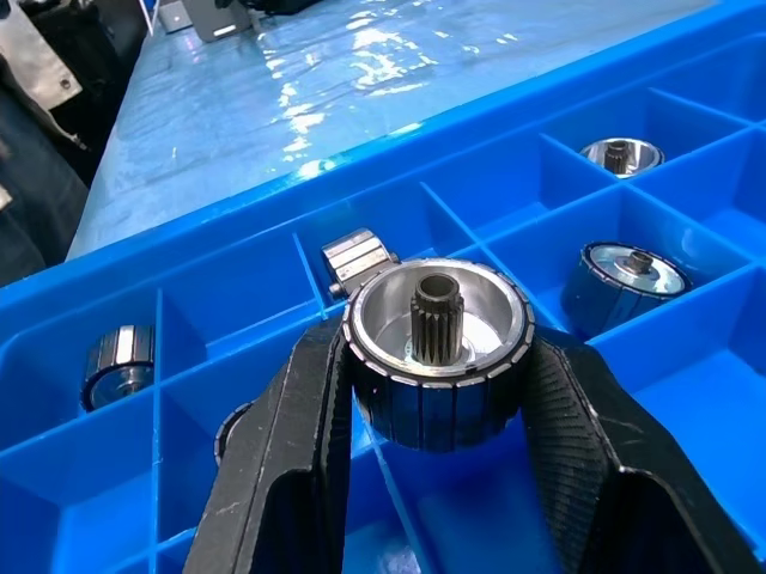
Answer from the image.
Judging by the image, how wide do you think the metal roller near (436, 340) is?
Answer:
My estimate is 3.2 cm.
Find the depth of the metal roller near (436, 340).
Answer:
The metal roller near (436, 340) sits about 8.1 cm away.
